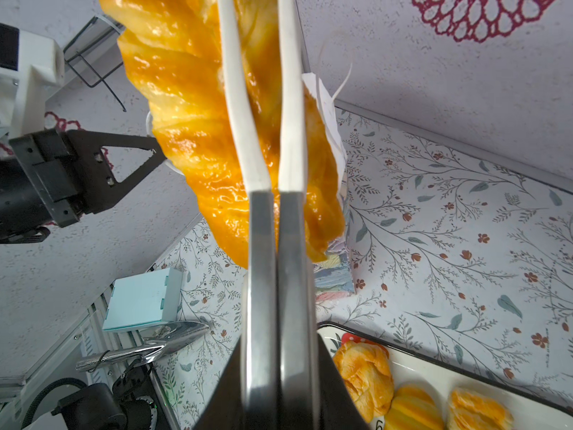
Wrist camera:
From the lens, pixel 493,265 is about 38.6 cm away.
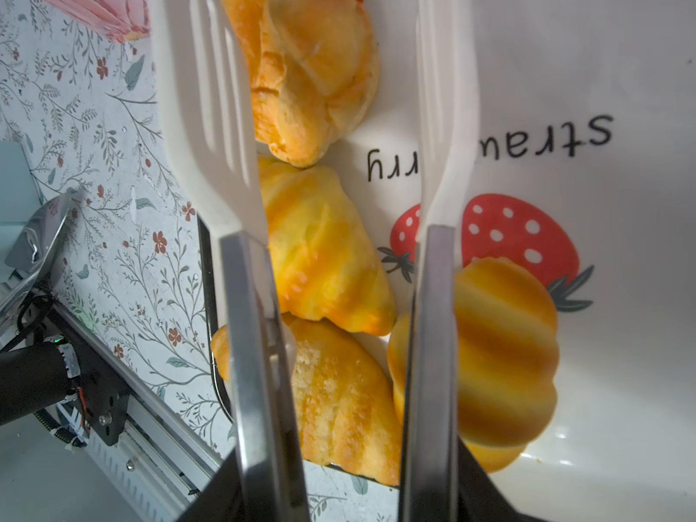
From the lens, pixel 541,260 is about 13.1 cm away.
